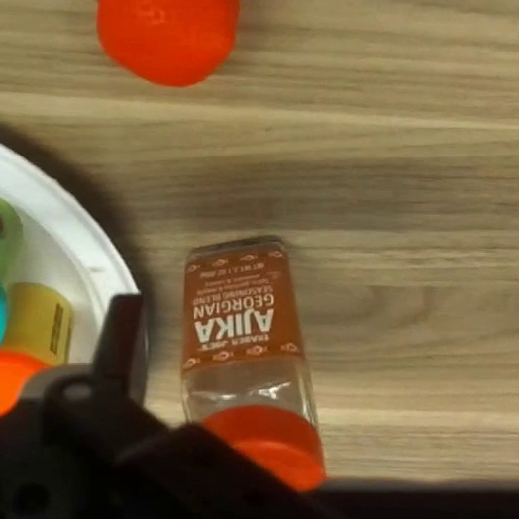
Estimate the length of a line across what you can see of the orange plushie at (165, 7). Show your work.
True size ≈ 4.2 cm
Opposite edges: (98, 0), (237, 16)
Size in the image = sqrt((237 - 98)^2 + (16 - 0)^2) = 140 px
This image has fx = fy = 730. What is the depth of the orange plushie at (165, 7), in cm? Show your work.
Distance from the camera = focal length * true size / size in the image = 730 * 4.2 / 140 = 21.9 cm
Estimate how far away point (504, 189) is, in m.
0.290
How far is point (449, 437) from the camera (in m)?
0.369
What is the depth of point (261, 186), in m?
0.289
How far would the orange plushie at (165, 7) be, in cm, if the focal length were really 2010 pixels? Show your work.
Distance from the camera = focal length * true size / size in the image = 2010 * 4.2 / 140 = 60.3 cm
